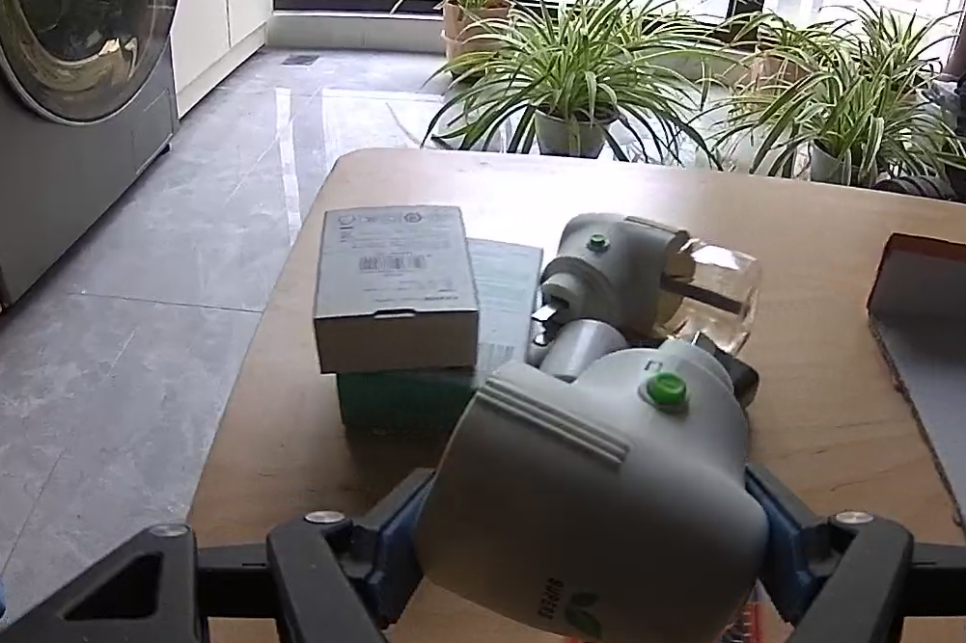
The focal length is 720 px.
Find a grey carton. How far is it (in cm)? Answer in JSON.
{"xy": [394, 288], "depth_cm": 24.6}
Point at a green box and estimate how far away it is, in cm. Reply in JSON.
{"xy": [401, 400], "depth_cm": 25.6}
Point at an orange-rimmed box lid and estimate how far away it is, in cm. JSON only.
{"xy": [960, 259], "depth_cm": 35.4}
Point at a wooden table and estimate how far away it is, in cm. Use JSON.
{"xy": [806, 238], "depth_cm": 43.1}
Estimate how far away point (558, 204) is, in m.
0.43
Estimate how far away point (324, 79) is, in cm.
155.6
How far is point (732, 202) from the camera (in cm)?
45.7
